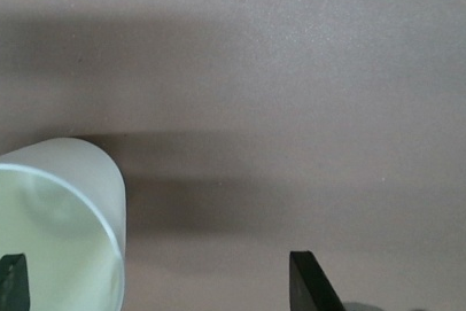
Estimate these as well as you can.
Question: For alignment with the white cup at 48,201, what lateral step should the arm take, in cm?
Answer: Left by 5.8 cm.

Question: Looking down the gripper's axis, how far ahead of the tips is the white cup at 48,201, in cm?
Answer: About 5.9 cm.

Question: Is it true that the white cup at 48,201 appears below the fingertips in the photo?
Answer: No.

